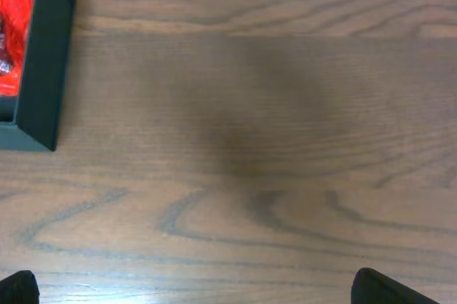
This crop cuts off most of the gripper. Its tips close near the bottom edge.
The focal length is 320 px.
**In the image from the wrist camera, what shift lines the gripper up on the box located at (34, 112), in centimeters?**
left 14.0, up 0.5

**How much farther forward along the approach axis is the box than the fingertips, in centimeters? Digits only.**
21.2

